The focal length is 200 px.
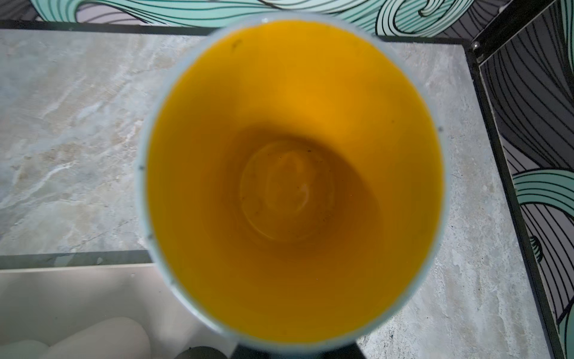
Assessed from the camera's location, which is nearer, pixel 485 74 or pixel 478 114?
pixel 478 114

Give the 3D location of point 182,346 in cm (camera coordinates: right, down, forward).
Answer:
(-11.7, 16.6, 21.0)

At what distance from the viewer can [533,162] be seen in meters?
0.315

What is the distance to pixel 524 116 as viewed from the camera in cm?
32.5

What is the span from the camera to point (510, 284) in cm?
25.0

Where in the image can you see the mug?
(292, 173)

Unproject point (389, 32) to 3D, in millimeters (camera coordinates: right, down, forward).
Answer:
(169, -243, 363)

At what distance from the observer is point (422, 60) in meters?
0.333

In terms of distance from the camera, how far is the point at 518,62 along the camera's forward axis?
33.2 cm

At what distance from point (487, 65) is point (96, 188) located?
0.660 metres

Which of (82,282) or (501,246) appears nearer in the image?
(82,282)

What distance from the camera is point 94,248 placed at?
0.233 metres

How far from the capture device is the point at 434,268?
9.85 inches

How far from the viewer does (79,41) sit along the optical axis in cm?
30.4

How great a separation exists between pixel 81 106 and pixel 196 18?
8.24 inches

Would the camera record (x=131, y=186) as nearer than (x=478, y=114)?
Yes

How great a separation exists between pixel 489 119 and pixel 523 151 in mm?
71

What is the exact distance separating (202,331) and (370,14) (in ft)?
1.575
